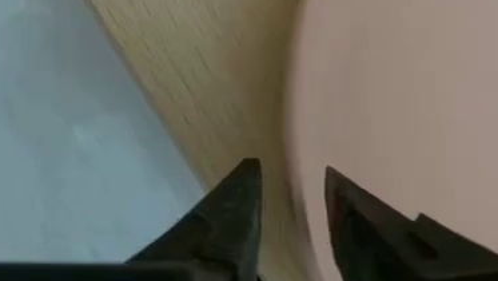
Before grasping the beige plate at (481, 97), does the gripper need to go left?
nope

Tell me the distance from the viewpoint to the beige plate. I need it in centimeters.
15.2 cm, roughly.

